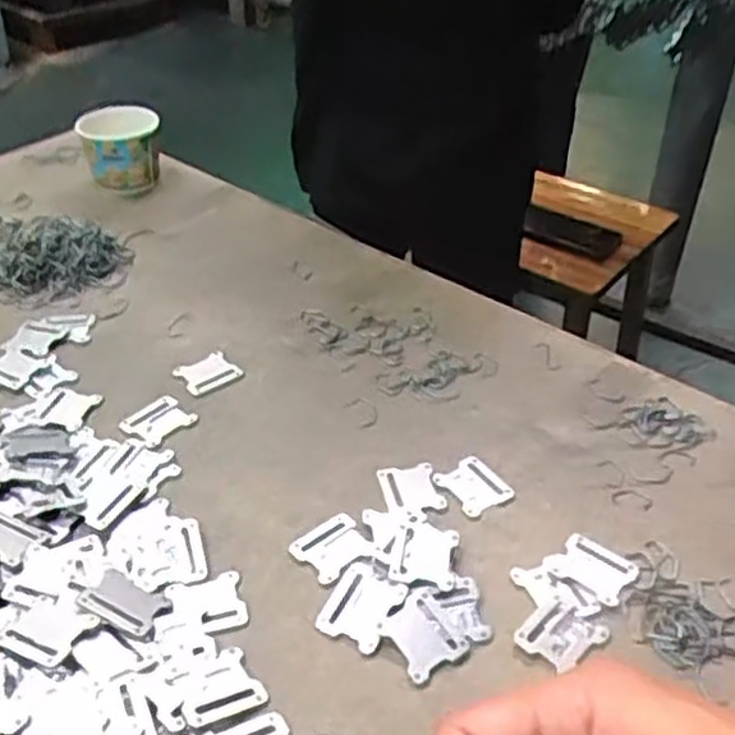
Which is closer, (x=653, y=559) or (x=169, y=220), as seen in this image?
(x=653, y=559)

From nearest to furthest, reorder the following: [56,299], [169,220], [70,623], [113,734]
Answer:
[113,734], [70,623], [56,299], [169,220]

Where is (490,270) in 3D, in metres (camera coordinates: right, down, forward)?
(0.184, -0.146, 1.304)

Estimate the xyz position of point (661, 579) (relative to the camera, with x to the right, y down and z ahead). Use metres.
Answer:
(0.203, 0.146, 0.603)

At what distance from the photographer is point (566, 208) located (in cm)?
138.9

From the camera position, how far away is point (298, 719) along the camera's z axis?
520 millimetres

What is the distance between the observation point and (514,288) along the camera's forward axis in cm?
129.3

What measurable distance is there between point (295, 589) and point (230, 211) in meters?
0.545

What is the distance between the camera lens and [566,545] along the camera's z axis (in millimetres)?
622

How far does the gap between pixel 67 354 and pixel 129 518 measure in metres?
0.215

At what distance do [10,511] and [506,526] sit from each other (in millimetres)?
359

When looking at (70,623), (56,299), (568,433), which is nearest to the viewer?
(70,623)

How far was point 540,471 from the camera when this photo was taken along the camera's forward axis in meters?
0.691

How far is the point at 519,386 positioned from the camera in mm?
770

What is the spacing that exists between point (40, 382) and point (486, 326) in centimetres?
41.2

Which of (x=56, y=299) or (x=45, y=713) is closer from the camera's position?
(x=45, y=713)

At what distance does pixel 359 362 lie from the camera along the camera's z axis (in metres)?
0.787

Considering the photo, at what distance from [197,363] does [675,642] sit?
44.5 cm

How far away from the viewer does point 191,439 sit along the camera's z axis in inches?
27.77

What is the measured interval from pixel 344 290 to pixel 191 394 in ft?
0.688

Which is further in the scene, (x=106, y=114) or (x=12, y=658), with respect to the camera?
(x=106, y=114)

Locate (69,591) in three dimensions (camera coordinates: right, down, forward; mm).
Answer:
(-193, 145, 569)

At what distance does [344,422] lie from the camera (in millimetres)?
733
